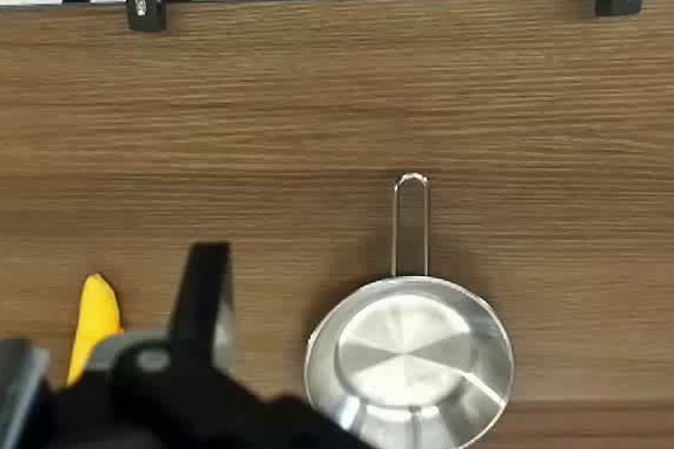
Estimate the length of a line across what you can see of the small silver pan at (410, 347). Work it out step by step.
True span: about 11.6 cm
Opposite edges: (359, 289), (513, 374)
Apparent span = sqrt((513 - 359)^2 + (374 - 289)^2) = 176 px
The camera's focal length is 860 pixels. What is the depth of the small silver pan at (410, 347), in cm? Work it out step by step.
Depth = focal length * true span / apparent span = 860 * 11.6 / 176 = 56.7 cm
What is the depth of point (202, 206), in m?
0.553
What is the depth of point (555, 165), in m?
0.540
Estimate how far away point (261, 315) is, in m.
0.581
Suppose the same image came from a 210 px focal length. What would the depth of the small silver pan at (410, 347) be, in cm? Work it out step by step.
Depth = focal length * true span / apparent span = 210 * 11.6 / 176 = 13.8 cm
